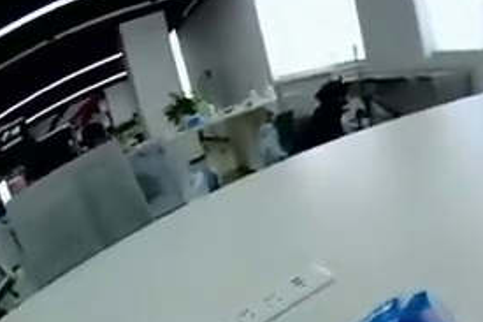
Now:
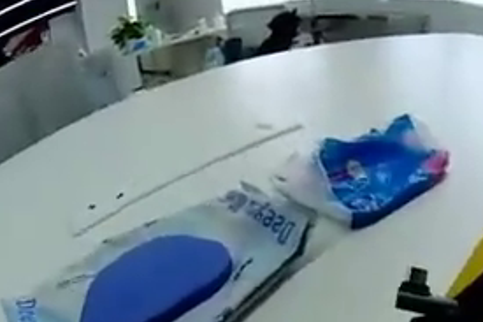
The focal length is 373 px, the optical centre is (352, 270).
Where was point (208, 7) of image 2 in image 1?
[258, 74]
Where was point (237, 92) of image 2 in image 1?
[278, 216]
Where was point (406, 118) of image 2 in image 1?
[423, 295]
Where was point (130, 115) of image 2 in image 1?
[179, 239]
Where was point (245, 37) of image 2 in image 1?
[296, 108]
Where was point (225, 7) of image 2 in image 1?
[274, 75]
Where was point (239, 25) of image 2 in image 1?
[289, 93]
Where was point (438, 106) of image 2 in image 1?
[471, 233]
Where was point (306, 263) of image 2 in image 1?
out of view
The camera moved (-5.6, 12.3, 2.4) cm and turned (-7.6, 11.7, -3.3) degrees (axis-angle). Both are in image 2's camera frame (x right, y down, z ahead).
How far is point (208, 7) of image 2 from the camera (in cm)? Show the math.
Match in image 1: (258, 74)
Lens distortion: too large to triangulate
Estimated depth ≈ 341.1 cm
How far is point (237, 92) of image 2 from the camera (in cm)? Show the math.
Match in image 1: (278, 216)
Lens distortion: too large to triangulate
Estimated depth ≈ 59.5 cm
